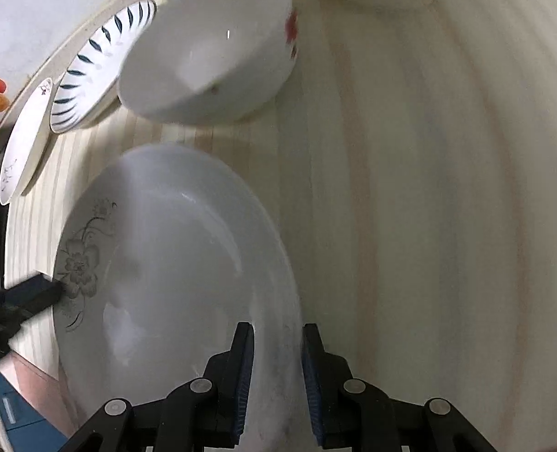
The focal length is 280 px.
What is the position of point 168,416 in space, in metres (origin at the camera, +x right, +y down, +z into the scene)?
(-0.029, 0.049, 0.057)

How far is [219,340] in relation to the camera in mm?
136

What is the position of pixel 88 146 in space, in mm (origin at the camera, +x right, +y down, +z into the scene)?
(-191, -87, 232)

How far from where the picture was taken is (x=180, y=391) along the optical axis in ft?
0.223

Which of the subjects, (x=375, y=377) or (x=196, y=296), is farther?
(x=196, y=296)

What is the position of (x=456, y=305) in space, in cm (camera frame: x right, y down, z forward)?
(8.6, 3.6, 11.3)

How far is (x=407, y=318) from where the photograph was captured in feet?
0.396

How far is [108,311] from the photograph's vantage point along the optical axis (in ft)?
0.578

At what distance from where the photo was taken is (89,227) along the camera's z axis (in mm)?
175

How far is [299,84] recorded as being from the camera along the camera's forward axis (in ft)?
0.521

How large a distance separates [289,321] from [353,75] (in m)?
0.141

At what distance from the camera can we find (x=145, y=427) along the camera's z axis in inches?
2.23

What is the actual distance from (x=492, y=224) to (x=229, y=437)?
5.69 inches

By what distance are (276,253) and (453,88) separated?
0.138 m

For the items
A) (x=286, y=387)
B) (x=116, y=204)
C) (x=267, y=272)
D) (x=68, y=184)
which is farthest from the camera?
(x=68, y=184)

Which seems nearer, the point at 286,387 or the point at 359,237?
the point at 286,387

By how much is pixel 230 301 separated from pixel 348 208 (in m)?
0.075

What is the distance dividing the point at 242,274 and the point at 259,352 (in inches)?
1.52

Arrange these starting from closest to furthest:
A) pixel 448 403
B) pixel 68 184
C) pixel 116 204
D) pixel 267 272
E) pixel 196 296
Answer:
pixel 448 403 → pixel 267 272 → pixel 196 296 → pixel 116 204 → pixel 68 184

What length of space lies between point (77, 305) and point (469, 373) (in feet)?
0.867

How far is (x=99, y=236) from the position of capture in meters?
0.177

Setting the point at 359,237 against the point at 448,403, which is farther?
the point at 359,237

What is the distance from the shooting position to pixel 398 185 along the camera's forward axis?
0.132 metres
